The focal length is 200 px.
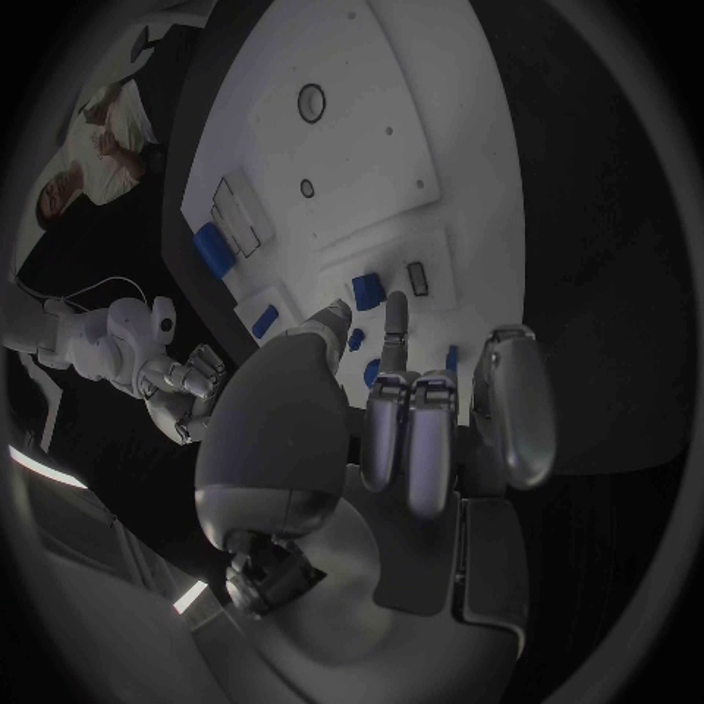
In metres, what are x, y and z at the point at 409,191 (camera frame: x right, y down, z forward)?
(0.033, -0.077, 0.101)

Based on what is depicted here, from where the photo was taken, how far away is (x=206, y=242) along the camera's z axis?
18.9 cm

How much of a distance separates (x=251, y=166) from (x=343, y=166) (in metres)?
0.10

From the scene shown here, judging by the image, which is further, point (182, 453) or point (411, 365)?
point (182, 453)

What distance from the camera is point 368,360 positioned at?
0.768 ft

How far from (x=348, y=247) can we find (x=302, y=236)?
0.05 m

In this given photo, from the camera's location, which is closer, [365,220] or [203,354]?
[365,220]

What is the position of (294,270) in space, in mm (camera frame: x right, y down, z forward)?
(-64, -69, 197)

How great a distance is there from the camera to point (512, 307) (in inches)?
4.62

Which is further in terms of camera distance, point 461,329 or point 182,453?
point 182,453

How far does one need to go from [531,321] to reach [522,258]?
0.04 metres

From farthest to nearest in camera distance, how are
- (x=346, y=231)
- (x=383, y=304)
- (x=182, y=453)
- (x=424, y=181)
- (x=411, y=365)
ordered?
1. (x=182, y=453)
2. (x=411, y=365)
3. (x=383, y=304)
4. (x=346, y=231)
5. (x=424, y=181)

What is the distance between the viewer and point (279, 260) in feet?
0.64

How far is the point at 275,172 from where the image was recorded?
125 mm

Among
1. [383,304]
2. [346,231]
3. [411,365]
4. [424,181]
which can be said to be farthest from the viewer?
[411,365]

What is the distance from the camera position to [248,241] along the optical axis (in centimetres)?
16.9

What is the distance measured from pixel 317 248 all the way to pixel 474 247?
0.396 feet

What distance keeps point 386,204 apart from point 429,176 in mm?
31

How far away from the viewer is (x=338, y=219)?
5.22 inches

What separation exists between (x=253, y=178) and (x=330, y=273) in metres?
0.11

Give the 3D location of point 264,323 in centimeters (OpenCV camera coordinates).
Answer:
(-10.6, -2.8, 22.0)

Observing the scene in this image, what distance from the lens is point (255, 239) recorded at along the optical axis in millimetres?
162

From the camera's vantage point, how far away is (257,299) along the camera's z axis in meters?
0.24
